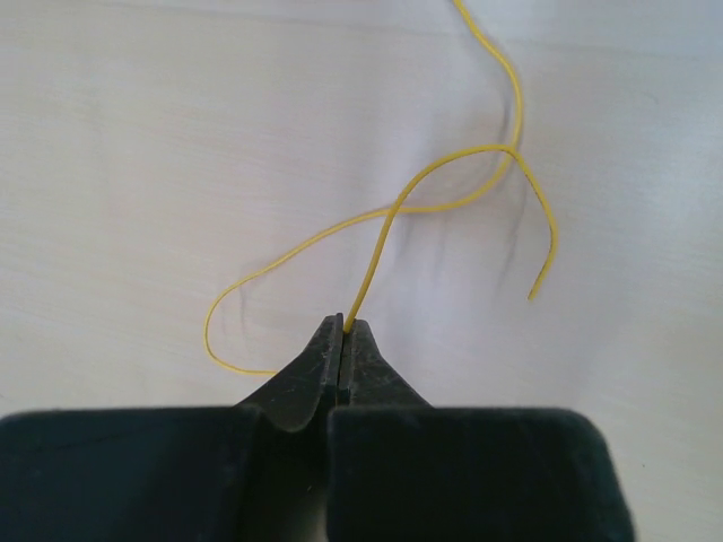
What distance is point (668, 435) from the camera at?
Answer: 19.3 centimeters
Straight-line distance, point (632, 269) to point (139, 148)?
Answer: 23.3 centimeters
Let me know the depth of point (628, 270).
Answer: 17.2 centimeters
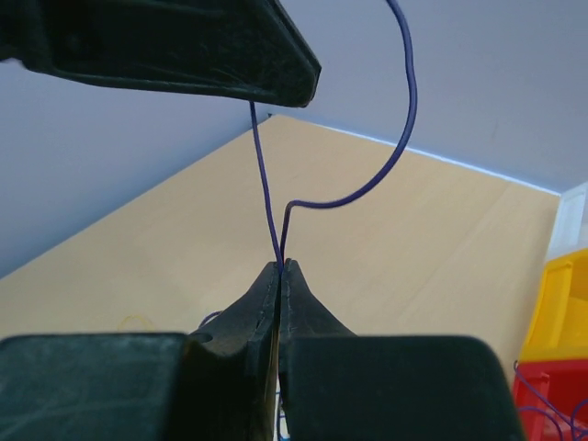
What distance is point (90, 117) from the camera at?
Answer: 60.1 centimeters
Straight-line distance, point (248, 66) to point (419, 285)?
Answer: 35.2 centimeters
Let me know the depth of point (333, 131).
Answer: 70.7 centimeters
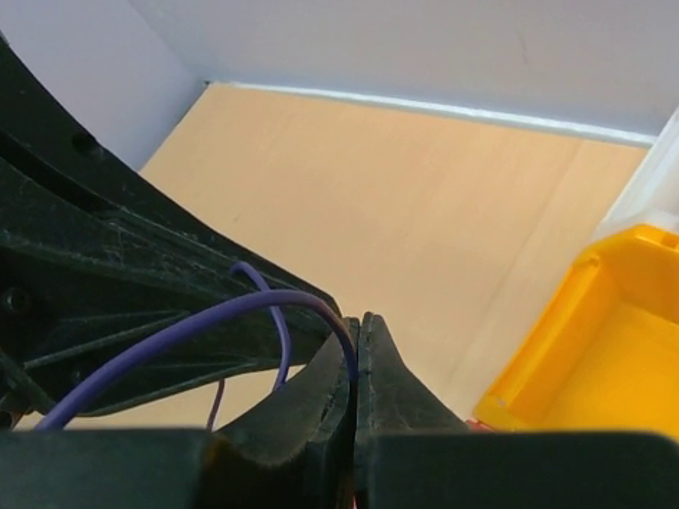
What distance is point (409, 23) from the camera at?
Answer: 43.3 centimeters
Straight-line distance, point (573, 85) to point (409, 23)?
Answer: 13.4 centimeters
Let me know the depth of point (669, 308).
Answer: 28.6 centimeters
